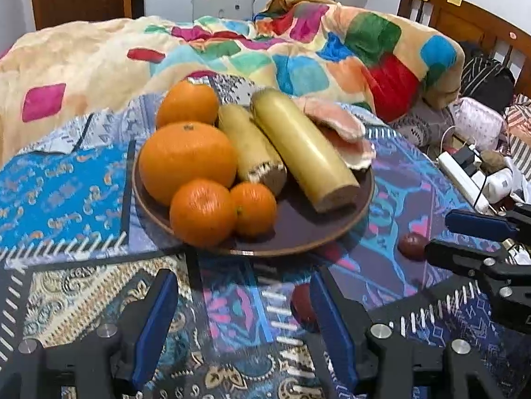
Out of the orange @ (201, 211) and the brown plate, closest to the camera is the orange.
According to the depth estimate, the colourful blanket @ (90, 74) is 44.0cm from the camera.
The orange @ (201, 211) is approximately 3.6cm in width.
